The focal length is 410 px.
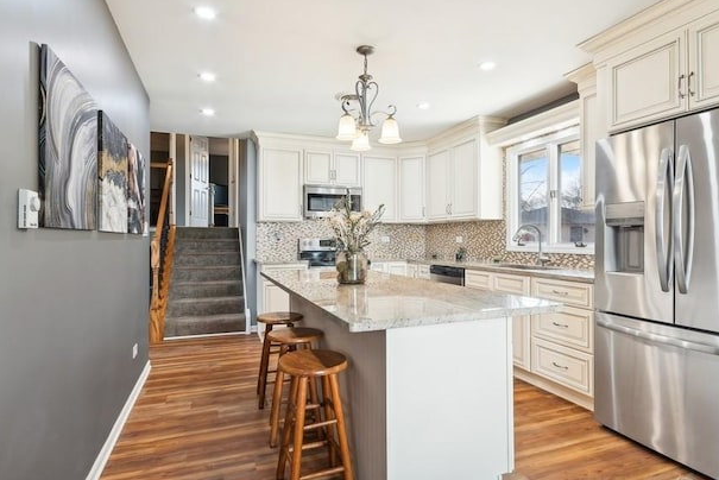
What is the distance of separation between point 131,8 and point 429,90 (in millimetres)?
2318

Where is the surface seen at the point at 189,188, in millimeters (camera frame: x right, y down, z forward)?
(-3283, -999, 7935)

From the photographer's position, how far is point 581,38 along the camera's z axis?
8.78 ft

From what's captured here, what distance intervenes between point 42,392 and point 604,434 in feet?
9.62

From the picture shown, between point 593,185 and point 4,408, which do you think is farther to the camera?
point 593,185

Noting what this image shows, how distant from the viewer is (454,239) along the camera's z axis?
5.36 meters

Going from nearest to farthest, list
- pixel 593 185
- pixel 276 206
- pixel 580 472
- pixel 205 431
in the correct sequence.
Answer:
pixel 580 472 < pixel 205 431 < pixel 593 185 < pixel 276 206

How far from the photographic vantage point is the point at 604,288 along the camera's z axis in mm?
2565

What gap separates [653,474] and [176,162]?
26.4 feet

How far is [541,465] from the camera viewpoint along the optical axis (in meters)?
2.19

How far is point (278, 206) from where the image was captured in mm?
5080

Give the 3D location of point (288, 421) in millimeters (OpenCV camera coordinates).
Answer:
(-346, 880, 1997)

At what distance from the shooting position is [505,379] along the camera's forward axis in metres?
1.82

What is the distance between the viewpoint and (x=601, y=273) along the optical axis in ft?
8.47

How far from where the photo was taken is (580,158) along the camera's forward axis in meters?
3.40

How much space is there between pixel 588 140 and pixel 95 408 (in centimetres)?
359

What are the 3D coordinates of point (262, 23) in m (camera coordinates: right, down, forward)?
(-0.59, -1.32, 2.50)

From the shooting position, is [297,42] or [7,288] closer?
[7,288]

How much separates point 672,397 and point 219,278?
205 inches

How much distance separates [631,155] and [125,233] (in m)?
3.22

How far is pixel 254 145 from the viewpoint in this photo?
5379mm

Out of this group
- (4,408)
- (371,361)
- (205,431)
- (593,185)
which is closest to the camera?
(4,408)

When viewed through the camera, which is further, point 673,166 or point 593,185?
point 593,185
